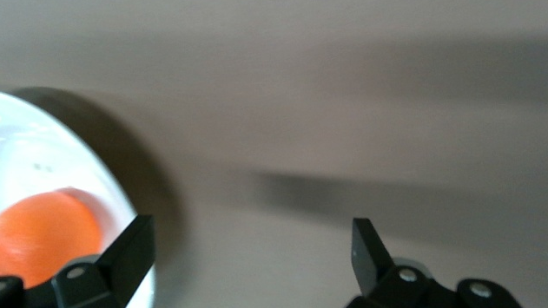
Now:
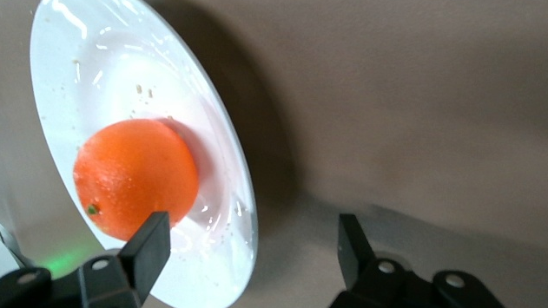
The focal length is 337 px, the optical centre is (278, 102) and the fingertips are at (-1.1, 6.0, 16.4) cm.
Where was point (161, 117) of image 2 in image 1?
[62, 188]
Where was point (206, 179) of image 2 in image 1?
[107, 232]
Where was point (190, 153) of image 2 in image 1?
[91, 213]
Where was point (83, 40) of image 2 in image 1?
out of view
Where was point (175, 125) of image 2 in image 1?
[76, 192]
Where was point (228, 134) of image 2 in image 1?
[120, 198]
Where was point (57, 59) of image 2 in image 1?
out of view
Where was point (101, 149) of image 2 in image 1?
[7, 227]
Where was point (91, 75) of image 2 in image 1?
out of view
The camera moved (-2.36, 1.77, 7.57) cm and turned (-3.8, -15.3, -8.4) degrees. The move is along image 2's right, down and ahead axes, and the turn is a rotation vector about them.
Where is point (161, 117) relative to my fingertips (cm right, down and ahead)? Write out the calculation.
Same point in image 1: (62, 188)
Lens distortion: small
Corrected for the turn = (62, 188) rotated by (3.8, 15.3, 8.4) degrees = (167, 134)
Shift in y = 134 - 117 = 17 px
Pixels from centre = 134 - 102 = 32 px
Depth = (focal length × move down - pixels from centre × move ahead) / shift = (337 × 1.77 - 32 × 7.57) / 17 = (596.49 - 242.24) / 17 = 354.25 / 17 = 20.8 cm
Right of the camera = (x - centre x) × depth / focal length = (161 - 278) × 20.8 / 337 = -7.2 cm
Down from the camera = (y - centre y) × depth / focal length = (117 - 102) × 20.8 / 337 = 0.9 cm
From the fingertips = (right, down, depth) - fingertips = (-7.2, 0.9, 20.8) - (-1.1, 6.0, 16.4) = (-6.1, -5.1, 4.4) cm
Between the fingers? no
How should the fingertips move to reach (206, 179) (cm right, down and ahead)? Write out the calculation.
Same point in image 1: (107, 232)
Lens distortion: small
Corrected for the turn = (107, 232) rotated by (3.8, 15.3, 8.4) degrees = (198, 179)
Shift in x = 198 - 206 = -8 px, too small to triangulate
Depth by eye ≈ 20.0 cm
Right of the camera = (x - centre x) × depth / focal length = (206 - 278) × 20.0 / 337 = -4.3 cm
Down from the camera = (y - centre y) × depth / focal length = (179 - 102) × 20.0 / 337 = 4.6 cm
From the fingertips = (right, down, depth) - fingertips = (-4.3, 4.6, 20.0) - (-1.1, 6.0, 16.4) = (-3.2, -1.4, 3.6) cm
Between the fingers? no
